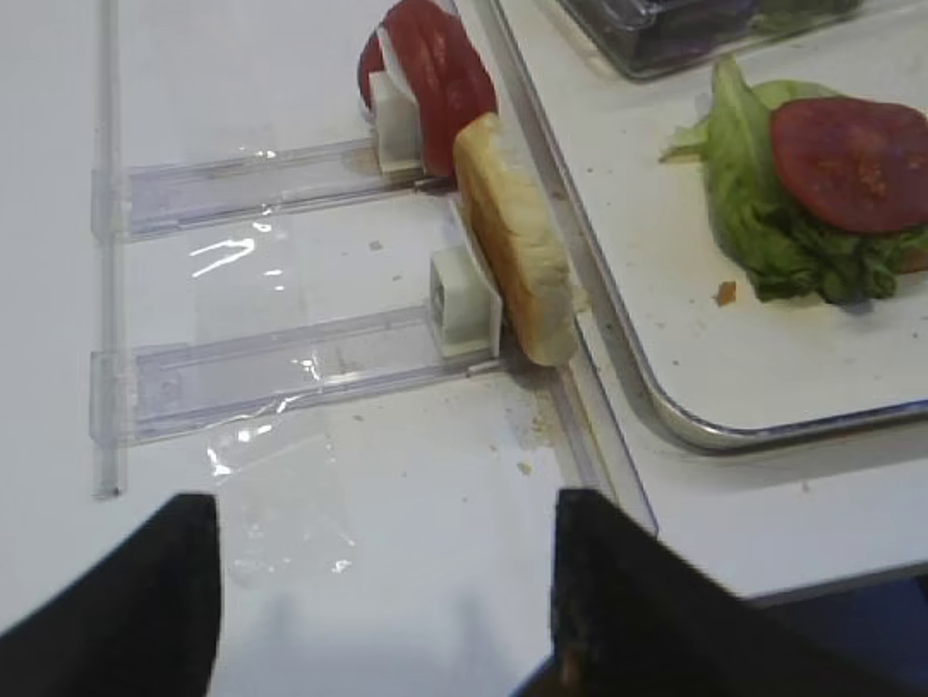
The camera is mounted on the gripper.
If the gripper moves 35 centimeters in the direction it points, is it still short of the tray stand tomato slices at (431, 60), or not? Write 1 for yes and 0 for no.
0
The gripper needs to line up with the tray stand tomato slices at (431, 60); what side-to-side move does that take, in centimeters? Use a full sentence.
The side offset from the fingertips to the tray stand tomato slices at (431, 60) works out to 2.2 centimeters to the right.
